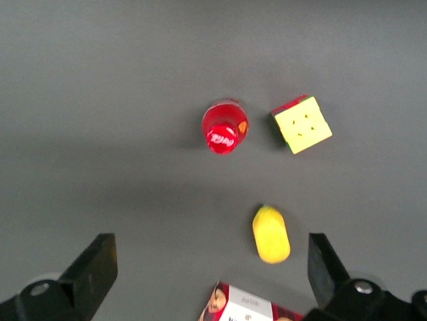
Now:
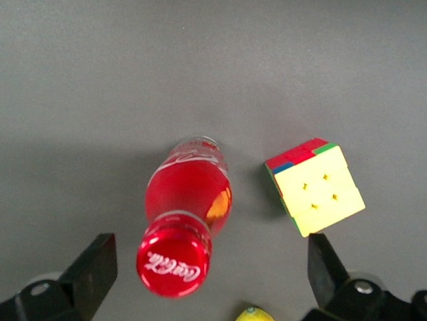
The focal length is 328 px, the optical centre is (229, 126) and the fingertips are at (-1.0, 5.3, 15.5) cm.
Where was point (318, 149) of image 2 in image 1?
[302, 99]
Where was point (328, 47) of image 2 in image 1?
[310, 33]
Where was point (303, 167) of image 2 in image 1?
[292, 110]
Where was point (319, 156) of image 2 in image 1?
[302, 103]
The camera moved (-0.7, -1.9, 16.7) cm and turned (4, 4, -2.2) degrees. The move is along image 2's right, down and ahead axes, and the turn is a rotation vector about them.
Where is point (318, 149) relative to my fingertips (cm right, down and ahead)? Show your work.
In image 1: (302, 99)
Lens distortion: small
Corrected for the turn = (302, 99) rotated by (-4, -4, 2.2) degrees = (279, 125)
Disparity in x = 279 − 318 = -39 px
Pixels from centre = 279 − 229 = 50 px
Depth = (focal length × move right − pixels from centre × move ahead) ÷ disparity = (328 × (-0.7) − 50 × 16.7) ÷ (-39) = (-229.6 − 835) ÷ (-39) = -1064.6 ÷ (-39) = 27.3 cm
Right of the camera ≈ 7.5 cm
Down from the camera ≈ 1.8 cm
Offset = (right, down, depth) − fingertips = (7.5, 1.8, 27.3) − (-1.0, 5.3, 15.5) = (8.5, -3.5, 11.8) cm
Is that point where the fingertips would close? no
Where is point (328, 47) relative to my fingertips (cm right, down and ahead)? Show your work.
In image 1: (310, 33)
Lens distortion: small
Corrected for the turn = (310, 33) rotated by (-4, -4, 2.2) degrees = (288, 61)
Disparity in x = 288 − 328 = -40 px
Pixels from centre = 288 − 229 = 59 px
Depth = (focal length × move right − pixels from centre × move ahead) ÷ disparity = (328 × (-0.7) − 59 × 16.7) ÷ (-40) = (-229.6 − 985.3) ÷ (-40) = -1214.9 ÷ (-40) = 30.4 cm
Right of the camera ≈ 9.3 cm
Down from the camera ≈ -7.5 cm
Offset = (right, down, depth) − fingertips = (9.3, -7.5, 30.4) − (-1.0, 5.3, 15.5) = (10.3, -12.8, 14.9) cm
Is that point where the fingertips would close? no
